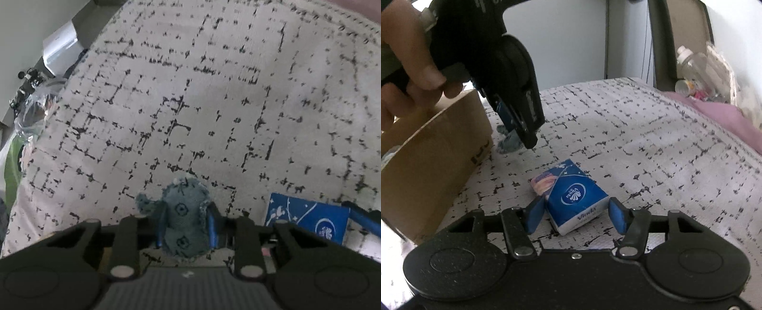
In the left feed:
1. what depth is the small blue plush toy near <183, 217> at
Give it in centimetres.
15.0 centimetres.
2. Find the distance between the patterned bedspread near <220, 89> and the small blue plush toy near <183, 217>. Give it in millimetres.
136 millimetres.
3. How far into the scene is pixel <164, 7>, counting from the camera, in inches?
10.6 inches.
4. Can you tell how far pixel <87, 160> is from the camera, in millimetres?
223 millimetres.
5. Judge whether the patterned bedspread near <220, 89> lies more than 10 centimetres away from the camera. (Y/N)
Y.
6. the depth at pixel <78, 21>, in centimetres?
102.9 centimetres.
